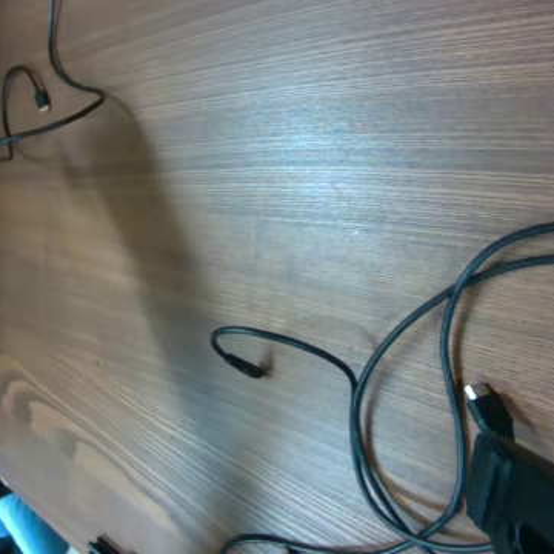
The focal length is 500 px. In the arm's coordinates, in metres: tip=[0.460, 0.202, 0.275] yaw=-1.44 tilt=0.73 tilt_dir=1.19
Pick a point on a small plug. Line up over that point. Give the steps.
Small plug: at (485, 405)
Going straight down, the gripper lands at: (517, 298)
Error right in the image ≈ -0.012 m
Error up in the image ≈ -0.070 m
Image right, in the arm's axes = (cos(yaw), sin(yaw)) = (cos(-1.44), sin(-1.44)) = (0.130, -0.991)
Image up, in the arm's axes = (-sin(yaw), cos(yaw)) = (0.991, 0.130)
Move = error right * image right + error up * image up = -0.012 * (0.130, -0.991) + (-0.070) * (0.991, 0.130) = (-0.071, 0.003) m
New position = tip + move = (0.460, 0.202) + (-0.071, 0.003) = (0.389, 0.205) m
Distance to move = sqrt((-0.071)^2 + 0.003^2) = 0.071 m
Lined up before the move (within 0.02 m)? 0.071 >= 0.02, so no
